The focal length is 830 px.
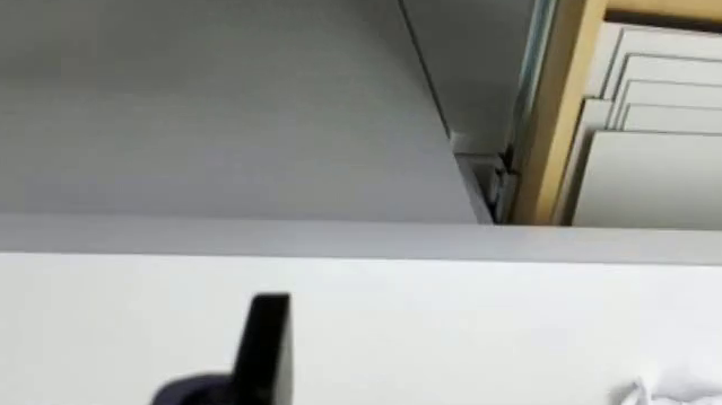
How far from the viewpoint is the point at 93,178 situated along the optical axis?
1.838ft

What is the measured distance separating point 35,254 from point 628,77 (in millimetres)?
400

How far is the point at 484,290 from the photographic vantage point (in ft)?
1.59

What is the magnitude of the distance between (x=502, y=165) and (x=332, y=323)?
0.626 feet

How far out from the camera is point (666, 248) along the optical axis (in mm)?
507

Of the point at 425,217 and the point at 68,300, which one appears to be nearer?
the point at 68,300

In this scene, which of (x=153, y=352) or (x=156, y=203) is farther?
(x=156, y=203)

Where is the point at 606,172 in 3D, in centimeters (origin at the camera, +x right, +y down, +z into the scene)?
(17.8, -2.2, 60.3)

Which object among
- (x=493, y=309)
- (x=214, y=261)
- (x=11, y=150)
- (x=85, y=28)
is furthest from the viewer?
(x=85, y=28)

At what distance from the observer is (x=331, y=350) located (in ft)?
1.62

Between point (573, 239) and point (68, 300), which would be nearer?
point (68, 300)

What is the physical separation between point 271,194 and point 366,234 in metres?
0.10

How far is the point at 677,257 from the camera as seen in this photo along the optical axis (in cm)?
50.1

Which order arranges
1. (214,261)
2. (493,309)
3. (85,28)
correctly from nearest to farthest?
(214,261) < (493,309) < (85,28)

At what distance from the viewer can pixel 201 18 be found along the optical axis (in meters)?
0.86

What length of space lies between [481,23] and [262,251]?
1.763 ft

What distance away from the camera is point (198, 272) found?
0.46 metres

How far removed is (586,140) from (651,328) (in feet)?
0.50

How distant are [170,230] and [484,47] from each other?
0.48 metres

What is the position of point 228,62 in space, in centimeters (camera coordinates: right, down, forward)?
(-12.1, -12.7, 76.1)

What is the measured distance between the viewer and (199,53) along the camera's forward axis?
77.7 cm

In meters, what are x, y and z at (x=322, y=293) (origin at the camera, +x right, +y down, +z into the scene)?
(-0.022, 0.053, 0.472)

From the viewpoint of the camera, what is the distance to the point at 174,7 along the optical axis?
87.9 cm
